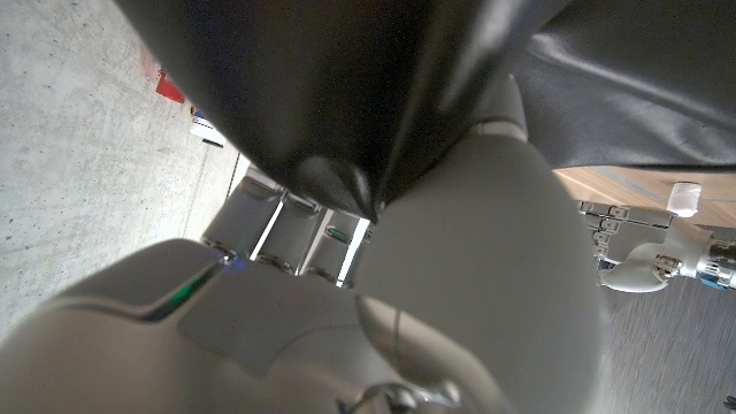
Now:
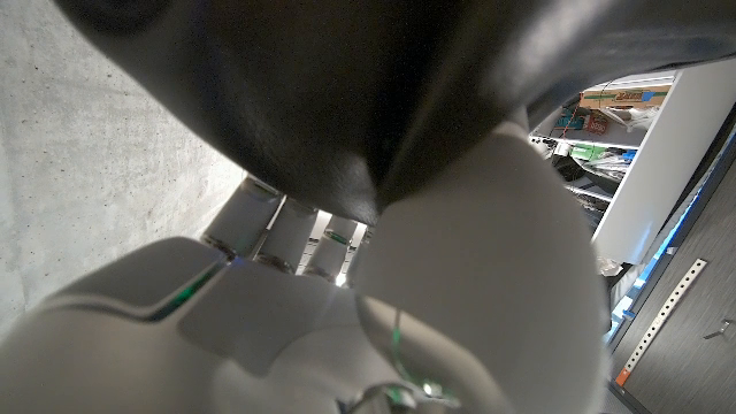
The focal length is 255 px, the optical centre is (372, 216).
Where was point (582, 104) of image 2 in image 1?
hidden
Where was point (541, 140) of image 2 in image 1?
hidden
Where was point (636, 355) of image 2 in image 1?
out of view
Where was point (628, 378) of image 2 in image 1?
out of view
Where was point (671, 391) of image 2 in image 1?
out of view
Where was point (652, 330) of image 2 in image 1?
out of view
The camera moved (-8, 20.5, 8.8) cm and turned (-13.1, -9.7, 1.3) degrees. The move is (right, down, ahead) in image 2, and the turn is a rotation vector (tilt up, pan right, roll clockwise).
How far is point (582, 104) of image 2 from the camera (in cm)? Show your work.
Match in image 1: hidden, so can't triangulate
Estimated depth ~ 186.2 cm
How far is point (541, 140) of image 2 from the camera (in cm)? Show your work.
Match in image 1: hidden, so can't triangulate
Estimated depth ~ 225.1 cm
